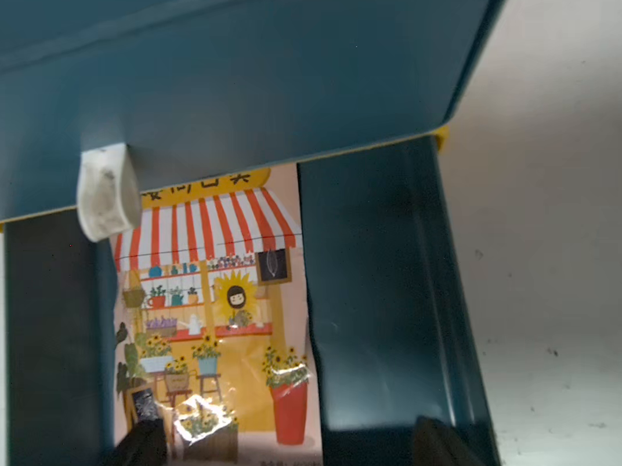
Question: Does the orange seed bag at pixel 214,330 appear on the left or right relative to the tool tip? Reply in plain English.
Answer: The orange seed bag at pixel 214,330 lies to the gripper's left.

Question: how much further forward from the fingertips to the orange seed bag at pixel 214,330
Reply in plain English.
Answer: The approach-axis offset between the TCP and the orange seed bag at pixel 214,330 is 0.095 metres.

